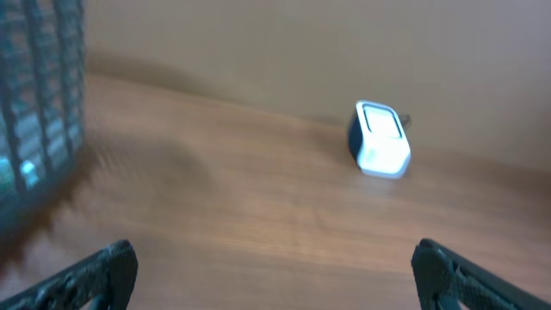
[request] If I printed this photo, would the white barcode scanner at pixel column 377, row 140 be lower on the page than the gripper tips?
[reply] no
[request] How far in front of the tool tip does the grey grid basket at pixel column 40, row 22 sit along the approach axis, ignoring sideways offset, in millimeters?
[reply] 175 millimeters
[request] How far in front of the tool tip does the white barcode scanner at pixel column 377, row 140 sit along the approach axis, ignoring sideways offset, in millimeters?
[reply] 379 millimeters
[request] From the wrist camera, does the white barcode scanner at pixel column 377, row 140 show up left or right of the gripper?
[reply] right
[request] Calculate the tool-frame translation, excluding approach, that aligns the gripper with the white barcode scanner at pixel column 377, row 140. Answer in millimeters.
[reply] right: 176 millimeters, down: 118 millimeters
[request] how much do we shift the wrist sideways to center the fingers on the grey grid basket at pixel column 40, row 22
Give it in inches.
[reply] left: 7.4 inches
